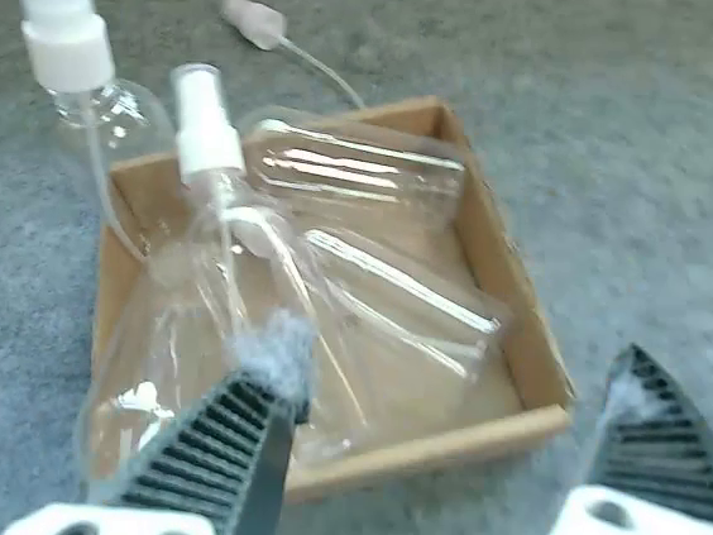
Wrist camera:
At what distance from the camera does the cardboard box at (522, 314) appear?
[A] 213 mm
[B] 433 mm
[A] 213 mm
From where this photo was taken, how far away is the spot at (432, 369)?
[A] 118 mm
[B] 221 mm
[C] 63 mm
[B] 221 mm
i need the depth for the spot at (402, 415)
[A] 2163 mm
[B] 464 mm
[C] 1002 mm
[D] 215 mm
[D] 215 mm
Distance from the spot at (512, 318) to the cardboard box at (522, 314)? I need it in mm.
8 mm
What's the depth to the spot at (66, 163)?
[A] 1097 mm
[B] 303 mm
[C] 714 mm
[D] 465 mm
[B] 303 mm
